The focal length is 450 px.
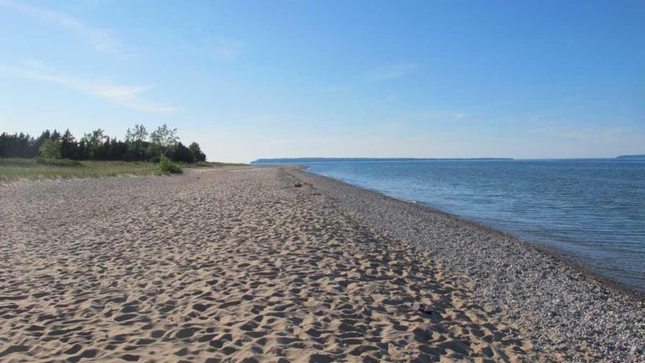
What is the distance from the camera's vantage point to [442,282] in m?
9.45

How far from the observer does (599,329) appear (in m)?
7.29

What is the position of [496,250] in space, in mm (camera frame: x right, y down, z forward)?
(5371, 2123, 13781)

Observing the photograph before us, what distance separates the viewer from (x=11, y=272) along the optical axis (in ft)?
28.3

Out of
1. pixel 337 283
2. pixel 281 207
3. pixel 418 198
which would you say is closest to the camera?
pixel 337 283

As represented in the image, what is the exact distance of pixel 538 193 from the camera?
3897 centimetres

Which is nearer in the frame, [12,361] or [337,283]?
[12,361]

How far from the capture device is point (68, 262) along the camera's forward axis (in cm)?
953

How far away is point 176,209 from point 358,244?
1008cm

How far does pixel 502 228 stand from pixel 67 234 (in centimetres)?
1682

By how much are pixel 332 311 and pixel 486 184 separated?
165 ft

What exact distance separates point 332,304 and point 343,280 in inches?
57.0

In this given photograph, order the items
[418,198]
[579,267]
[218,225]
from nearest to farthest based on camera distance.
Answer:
[579,267] < [218,225] < [418,198]

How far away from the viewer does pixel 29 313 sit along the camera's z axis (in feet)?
20.7

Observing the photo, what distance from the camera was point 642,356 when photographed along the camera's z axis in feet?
20.8

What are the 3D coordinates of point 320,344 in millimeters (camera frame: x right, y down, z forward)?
(-26, 2016, 5504)

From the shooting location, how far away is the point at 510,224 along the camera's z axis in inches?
833

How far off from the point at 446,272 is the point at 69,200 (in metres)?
20.4

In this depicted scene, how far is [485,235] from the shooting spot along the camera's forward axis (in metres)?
16.7

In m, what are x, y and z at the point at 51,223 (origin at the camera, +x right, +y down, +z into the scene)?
(-9.36, 1.45, 15.40)

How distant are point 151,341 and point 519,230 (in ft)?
57.7

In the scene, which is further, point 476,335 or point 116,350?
point 476,335

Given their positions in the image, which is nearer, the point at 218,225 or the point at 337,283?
the point at 337,283
